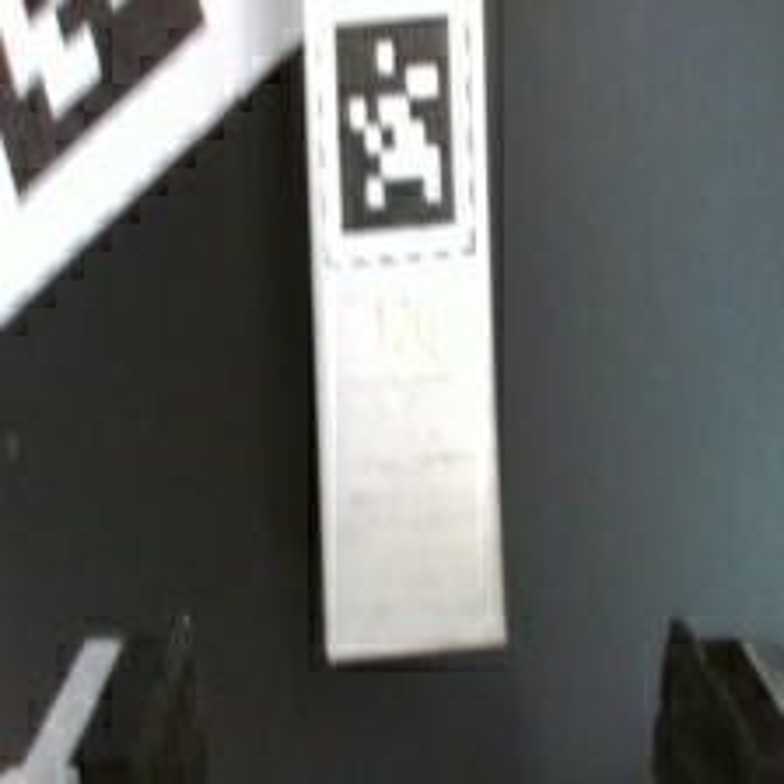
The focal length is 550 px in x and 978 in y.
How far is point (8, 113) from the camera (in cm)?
12.4
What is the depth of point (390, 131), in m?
0.095
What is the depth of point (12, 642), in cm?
12.5
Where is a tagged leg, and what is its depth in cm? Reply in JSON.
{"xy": [414, 386], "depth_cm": 9.4}
